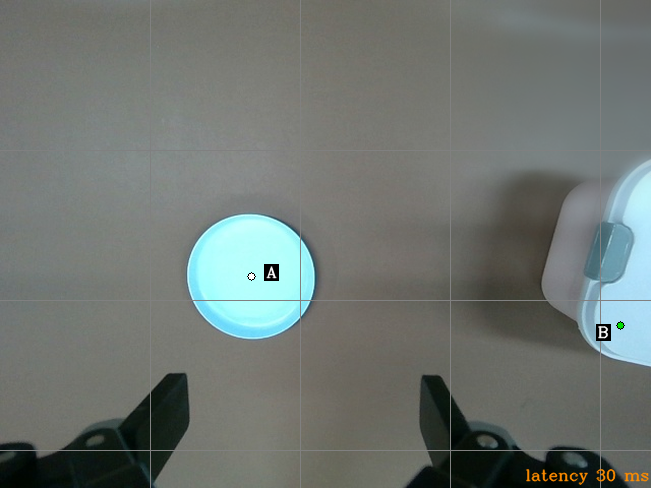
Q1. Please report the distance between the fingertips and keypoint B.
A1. About 44.3 centimeters.

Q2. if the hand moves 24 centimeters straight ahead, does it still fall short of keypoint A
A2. Yes.

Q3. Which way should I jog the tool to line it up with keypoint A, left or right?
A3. Left.

